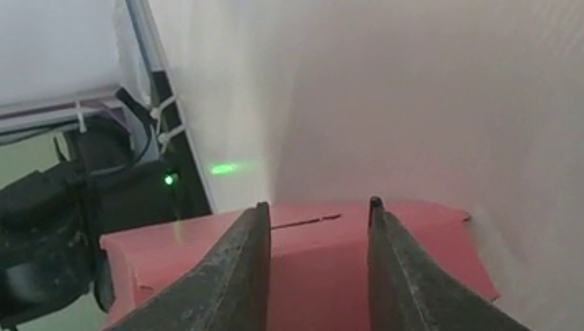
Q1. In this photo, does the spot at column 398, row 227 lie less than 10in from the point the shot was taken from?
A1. Yes

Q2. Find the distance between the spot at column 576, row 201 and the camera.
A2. Its depth is about 13.2cm.

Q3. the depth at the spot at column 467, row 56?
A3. Maybe 15.6cm.

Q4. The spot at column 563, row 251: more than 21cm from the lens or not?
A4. No

